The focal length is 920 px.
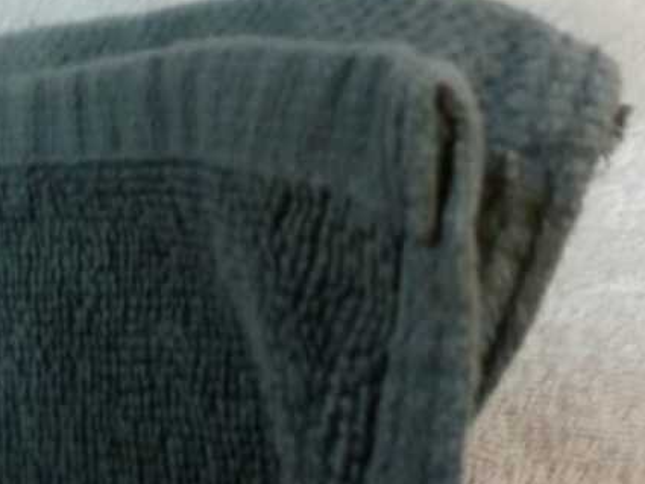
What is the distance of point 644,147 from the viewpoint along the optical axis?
0.735ft

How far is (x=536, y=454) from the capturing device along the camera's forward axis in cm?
21.5

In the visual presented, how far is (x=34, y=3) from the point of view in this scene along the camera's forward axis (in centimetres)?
19.1

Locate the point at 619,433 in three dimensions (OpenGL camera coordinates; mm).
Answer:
(70, -45, -220)

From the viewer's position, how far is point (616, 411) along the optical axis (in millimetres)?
220

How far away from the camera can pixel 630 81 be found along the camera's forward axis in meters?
0.224

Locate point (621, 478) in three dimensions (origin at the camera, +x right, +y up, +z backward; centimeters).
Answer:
(7.1, -5.6, -21.9)

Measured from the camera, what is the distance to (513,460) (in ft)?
0.701

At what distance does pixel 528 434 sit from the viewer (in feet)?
0.704

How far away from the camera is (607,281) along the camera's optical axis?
220 mm

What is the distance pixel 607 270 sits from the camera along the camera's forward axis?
22.0cm
